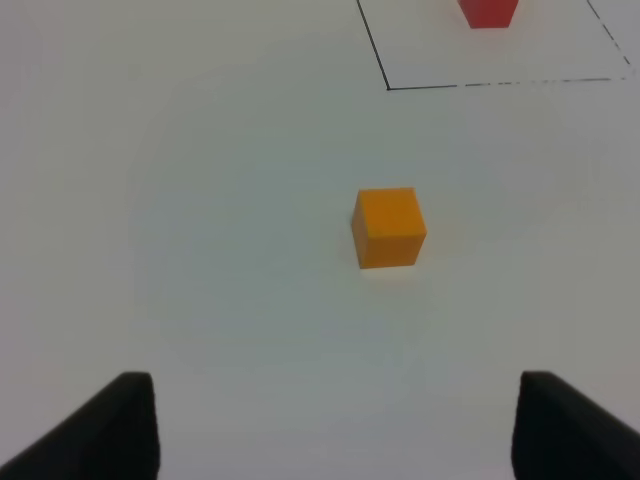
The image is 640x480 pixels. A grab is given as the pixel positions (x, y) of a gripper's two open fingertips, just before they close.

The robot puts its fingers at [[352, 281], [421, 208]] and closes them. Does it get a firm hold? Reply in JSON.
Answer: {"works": true}

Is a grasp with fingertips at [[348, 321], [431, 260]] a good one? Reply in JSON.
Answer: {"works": false, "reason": "slips"}

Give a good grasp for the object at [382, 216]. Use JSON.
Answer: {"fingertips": [[325, 240], [444, 256]]}

